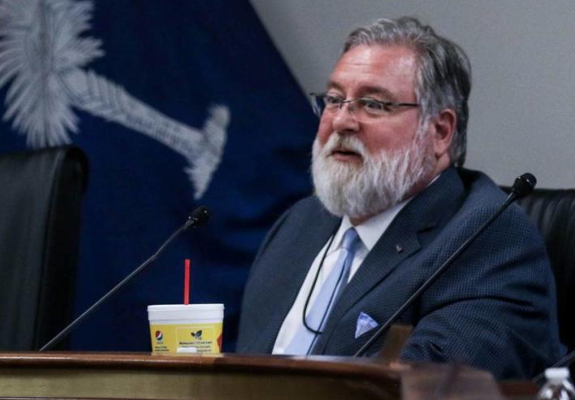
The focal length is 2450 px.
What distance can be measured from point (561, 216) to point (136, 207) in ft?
6.24

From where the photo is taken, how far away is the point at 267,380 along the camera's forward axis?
2.96 metres

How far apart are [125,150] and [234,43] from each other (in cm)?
43

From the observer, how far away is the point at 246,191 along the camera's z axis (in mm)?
6894

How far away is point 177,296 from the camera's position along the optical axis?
22.6ft

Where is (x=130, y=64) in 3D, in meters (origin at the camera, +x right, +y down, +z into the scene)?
(-0.45, -0.38, 6.95)

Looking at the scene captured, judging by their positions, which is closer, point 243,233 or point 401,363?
point 401,363

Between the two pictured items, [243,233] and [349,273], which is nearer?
[349,273]

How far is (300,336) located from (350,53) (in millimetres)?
770

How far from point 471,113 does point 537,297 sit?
1.90m

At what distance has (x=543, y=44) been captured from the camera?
6481 millimetres

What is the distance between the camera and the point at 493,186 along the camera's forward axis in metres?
5.33

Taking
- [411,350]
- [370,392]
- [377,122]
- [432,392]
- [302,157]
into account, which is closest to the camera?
[432,392]

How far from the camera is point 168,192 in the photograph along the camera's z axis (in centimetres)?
696

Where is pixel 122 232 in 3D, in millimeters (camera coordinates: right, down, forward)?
(-464, 92, 6901)

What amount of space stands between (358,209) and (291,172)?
1.48 m

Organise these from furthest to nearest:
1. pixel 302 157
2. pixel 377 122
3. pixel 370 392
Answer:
pixel 302 157 → pixel 377 122 → pixel 370 392

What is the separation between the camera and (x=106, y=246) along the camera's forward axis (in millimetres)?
6897

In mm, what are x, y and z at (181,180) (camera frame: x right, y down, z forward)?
(-302, -56, 6959)

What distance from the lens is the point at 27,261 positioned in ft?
18.1

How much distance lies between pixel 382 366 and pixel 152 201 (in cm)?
424

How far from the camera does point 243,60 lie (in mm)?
6921

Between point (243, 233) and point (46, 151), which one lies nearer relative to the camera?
point (46, 151)
